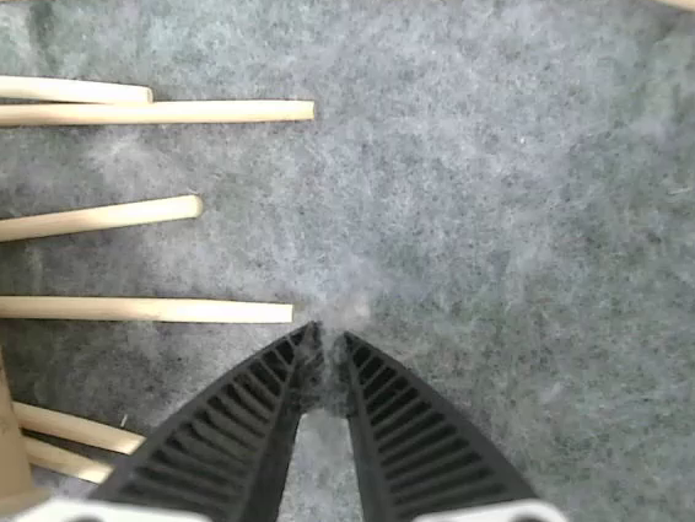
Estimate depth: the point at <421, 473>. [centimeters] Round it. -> 9 cm
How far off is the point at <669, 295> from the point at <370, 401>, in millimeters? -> 75 mm
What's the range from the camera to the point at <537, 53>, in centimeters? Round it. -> 14 cm
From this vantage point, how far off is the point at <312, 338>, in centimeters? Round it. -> 13 cm
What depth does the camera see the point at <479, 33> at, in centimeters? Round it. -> 14 cm
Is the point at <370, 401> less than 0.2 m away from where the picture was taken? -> yes
